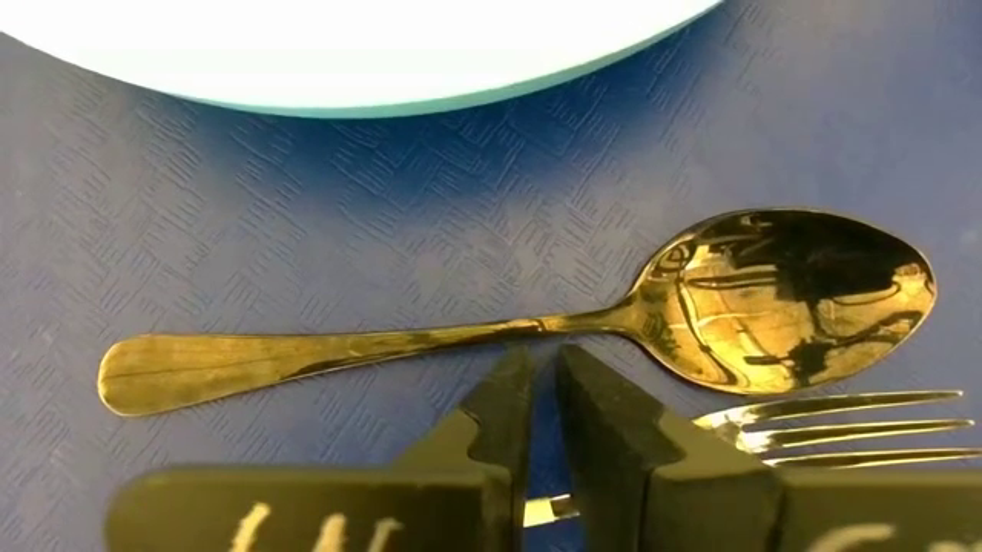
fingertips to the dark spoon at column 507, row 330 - 1.1cm
